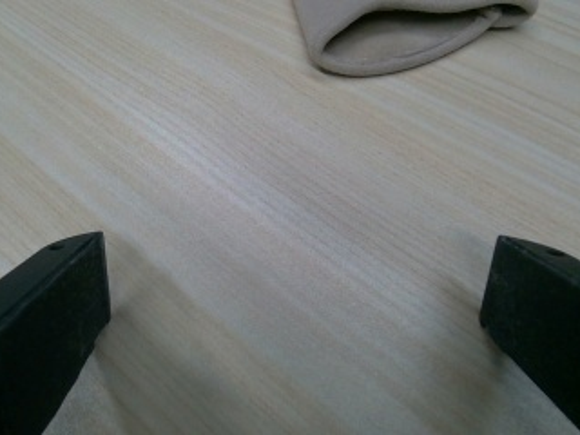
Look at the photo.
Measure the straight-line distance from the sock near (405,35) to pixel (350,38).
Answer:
roughly 20mm
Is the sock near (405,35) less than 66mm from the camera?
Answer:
no
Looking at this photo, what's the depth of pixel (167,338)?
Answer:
Somewhere near 92mm.
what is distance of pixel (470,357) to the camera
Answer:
Estimated at 96mm.
